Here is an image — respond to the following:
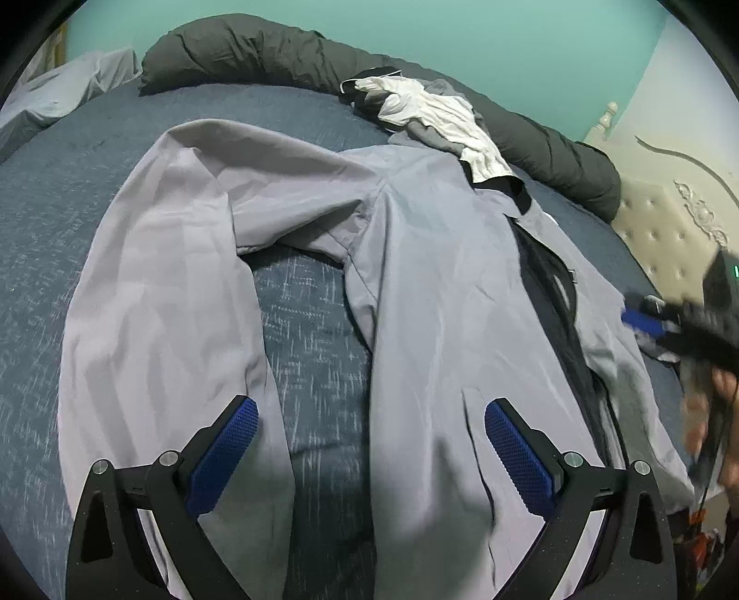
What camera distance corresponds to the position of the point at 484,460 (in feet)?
0.50

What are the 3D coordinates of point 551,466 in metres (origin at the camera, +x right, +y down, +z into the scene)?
(0.052, 0.044, 0.061)

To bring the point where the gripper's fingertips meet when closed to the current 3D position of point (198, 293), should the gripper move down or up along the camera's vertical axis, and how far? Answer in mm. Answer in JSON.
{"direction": "up", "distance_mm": 45}

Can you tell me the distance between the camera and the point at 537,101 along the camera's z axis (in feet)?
2.67

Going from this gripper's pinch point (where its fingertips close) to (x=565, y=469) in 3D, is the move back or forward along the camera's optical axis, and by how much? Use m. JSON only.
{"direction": "back", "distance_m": 0.072}

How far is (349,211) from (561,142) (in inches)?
41.29

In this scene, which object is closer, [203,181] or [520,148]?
[203,181]

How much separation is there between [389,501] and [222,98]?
70.9cm

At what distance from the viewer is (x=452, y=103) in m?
0.51

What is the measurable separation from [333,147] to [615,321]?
0.52 m

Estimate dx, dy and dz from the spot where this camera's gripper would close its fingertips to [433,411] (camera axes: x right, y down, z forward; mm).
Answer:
(37, 22, 28)

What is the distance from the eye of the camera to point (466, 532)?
0.12 m

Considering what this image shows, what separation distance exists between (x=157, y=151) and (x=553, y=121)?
4.753ft

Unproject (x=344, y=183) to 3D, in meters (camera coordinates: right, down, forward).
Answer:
(-0.022, -0.112, 0.225)

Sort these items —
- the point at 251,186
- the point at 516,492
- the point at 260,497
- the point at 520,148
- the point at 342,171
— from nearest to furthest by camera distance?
the point at 260,497 → the point at 516,492 → the point at 251,186 → the point at 342,171 → the point at 520,148

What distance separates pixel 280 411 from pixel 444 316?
0.13m

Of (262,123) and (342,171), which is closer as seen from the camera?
(342,171)

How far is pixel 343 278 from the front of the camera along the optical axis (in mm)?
221

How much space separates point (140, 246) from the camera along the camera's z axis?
0.12 m

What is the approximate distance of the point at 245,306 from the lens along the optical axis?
0.458 ft

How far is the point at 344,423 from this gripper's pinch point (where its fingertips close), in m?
0.05

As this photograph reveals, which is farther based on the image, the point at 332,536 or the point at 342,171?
the point at 342,171

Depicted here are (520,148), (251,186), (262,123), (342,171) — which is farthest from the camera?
(520,148)

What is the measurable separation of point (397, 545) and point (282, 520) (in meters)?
0.06

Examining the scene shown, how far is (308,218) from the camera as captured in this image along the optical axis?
196mm

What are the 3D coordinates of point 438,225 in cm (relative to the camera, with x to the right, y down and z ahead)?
(6.9, -9.1, 27.8)

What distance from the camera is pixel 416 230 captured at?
23.6cm
